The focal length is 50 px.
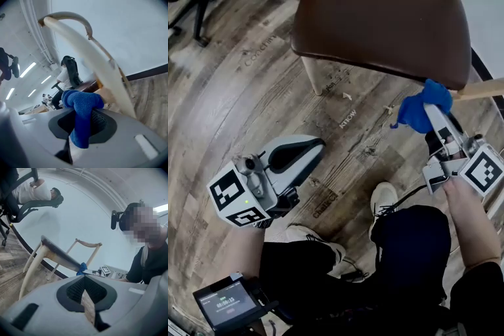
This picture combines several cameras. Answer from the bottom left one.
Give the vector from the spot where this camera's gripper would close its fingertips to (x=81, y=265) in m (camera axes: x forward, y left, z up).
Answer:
(0.218, 0.023, -0.035)

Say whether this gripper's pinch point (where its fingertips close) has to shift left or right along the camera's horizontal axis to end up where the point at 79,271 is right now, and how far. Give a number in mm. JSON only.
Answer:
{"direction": "left", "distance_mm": 33}

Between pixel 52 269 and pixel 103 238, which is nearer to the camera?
pixel 52 269

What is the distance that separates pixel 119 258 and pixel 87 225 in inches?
56.80

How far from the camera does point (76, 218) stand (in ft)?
3.121

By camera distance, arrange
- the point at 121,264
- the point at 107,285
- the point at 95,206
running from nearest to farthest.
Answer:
the point at 107,285 → the point at 95,206 → the point at 121,264

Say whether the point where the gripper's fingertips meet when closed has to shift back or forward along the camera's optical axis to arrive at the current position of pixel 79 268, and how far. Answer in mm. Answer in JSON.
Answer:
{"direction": "forward", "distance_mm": 210}

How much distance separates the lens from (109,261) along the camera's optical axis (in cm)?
127.4

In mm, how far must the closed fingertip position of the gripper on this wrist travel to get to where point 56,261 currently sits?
156

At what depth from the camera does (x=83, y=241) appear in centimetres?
63.9

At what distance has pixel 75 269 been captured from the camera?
0.310m

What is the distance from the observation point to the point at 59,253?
19.0 centimetres

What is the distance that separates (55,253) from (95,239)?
3.483ft

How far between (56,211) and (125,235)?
2604mm

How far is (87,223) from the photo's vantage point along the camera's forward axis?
1051mm

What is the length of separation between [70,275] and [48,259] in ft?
1.689

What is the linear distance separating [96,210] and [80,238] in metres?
1.021

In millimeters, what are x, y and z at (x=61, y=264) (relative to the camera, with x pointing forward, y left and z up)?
(229, 109, -63)

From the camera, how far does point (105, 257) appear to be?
4.033 ft

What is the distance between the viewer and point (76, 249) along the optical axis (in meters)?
0.952

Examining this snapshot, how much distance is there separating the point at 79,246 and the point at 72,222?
0.521 meters

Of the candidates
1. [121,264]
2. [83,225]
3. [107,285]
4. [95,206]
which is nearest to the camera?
[107,285]

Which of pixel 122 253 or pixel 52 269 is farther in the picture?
pixel 122 253

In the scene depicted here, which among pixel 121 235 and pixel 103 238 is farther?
pixel 121 235

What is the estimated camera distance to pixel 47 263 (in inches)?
29.29

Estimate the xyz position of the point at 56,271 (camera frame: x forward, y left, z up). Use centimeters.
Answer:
(78.3, 49.2, -34.9)

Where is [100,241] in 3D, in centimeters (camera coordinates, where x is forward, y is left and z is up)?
(116.8, -38.9, 26.9)
